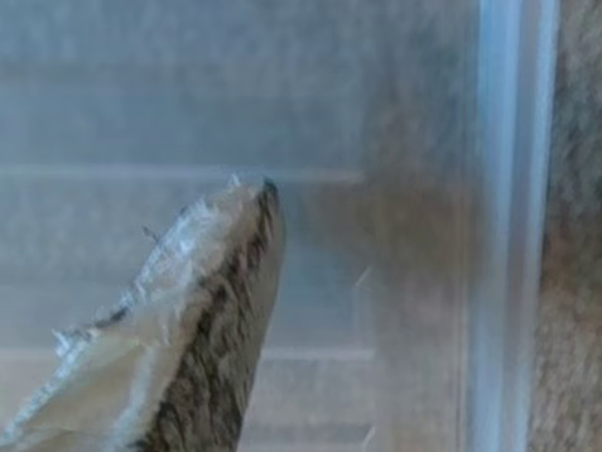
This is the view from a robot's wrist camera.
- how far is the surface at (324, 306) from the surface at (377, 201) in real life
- The distance is about 2.2 centimetres.
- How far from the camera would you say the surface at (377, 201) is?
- Depth: 13.1 centimetres.
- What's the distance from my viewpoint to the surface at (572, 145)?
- The depth is 12.2 centimetres.
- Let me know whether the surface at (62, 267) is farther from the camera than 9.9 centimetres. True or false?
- True
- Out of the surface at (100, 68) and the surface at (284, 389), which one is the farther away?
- The surface at (284, 389), it's more distant.
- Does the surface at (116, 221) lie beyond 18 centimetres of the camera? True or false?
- False
